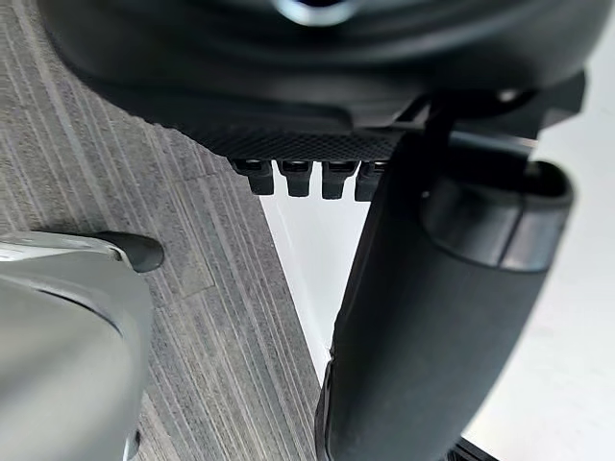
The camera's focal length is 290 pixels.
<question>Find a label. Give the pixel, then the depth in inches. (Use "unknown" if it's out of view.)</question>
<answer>unknown</answer>
<question>Locate the floor with one point. (Use "unknown" if it's out of view.)</question>
<answer>(115, 192)</answer>
<question>Tell me the distance from the viewpoint to point (479, 283). Tell me briefly.</question>
<answer>Point (479, 283) sits about 1.6 inches away.</answer>
<question>Which is at less depth: point (158, 344) or point (596, 70)? Tell me briefly.</question>
<answer>It's point (596, 70).</answer>
